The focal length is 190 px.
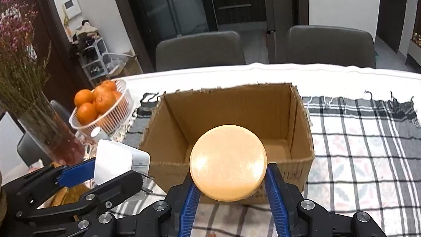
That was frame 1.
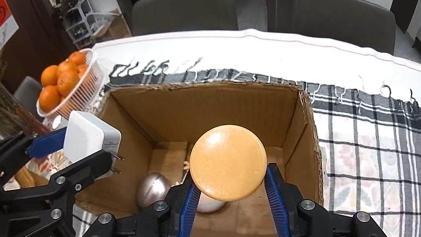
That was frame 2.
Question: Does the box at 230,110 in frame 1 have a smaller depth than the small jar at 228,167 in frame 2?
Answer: No

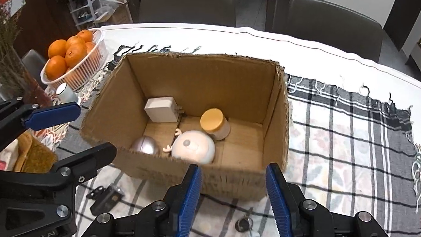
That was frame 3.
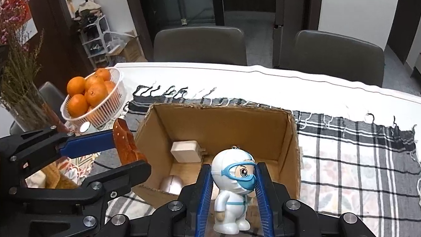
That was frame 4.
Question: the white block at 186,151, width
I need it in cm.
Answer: 6.3 centimetres

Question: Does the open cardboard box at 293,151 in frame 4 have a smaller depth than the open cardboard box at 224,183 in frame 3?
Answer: No

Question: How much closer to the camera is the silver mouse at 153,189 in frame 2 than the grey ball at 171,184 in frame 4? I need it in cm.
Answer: 7.8 centimetres

